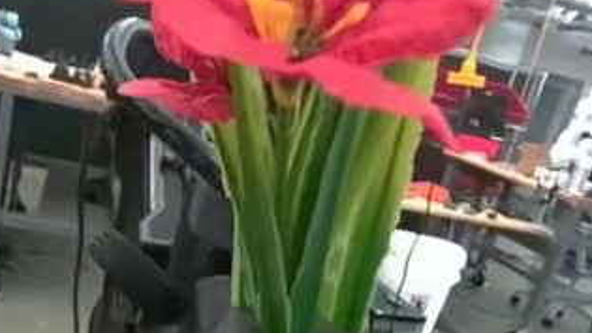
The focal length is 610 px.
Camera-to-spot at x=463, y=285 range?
4.742 m
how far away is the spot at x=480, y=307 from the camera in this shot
4.369 m
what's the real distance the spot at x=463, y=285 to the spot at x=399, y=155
4.884 m
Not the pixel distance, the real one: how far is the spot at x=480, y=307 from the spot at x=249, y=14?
4.579 m
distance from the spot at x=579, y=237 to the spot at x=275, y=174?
4.642 m
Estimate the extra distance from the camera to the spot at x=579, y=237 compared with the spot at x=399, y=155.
4.203 m
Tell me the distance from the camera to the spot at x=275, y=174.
0.097 m
